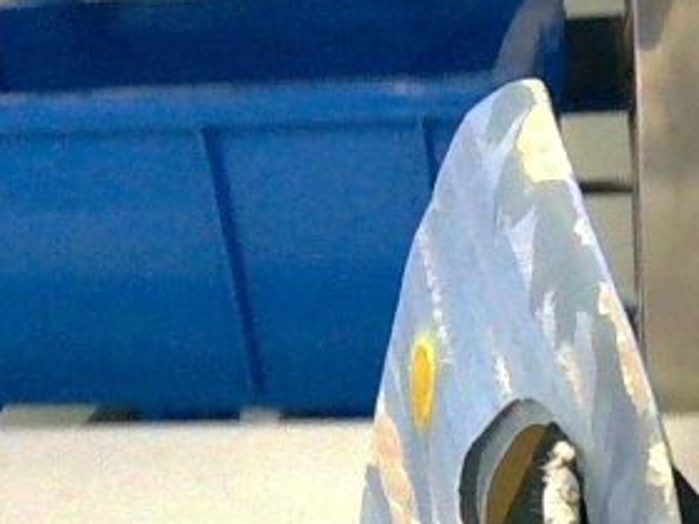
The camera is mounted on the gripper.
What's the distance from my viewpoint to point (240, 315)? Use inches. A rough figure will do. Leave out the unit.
19
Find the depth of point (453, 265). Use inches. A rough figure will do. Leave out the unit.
5
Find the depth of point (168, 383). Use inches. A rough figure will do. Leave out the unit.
20
